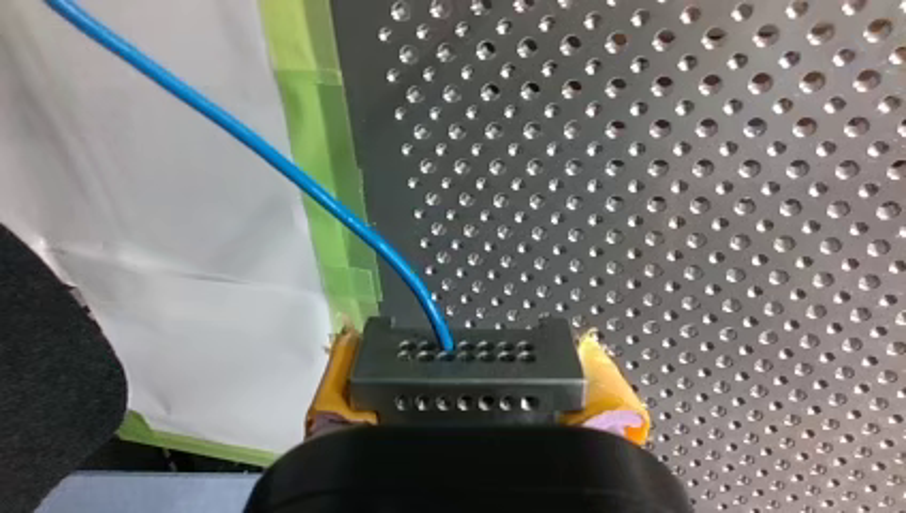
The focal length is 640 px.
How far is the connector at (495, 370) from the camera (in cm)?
11.4
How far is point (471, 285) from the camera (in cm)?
39.2
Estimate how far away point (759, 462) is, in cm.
40.5
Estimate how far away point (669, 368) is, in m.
0.387
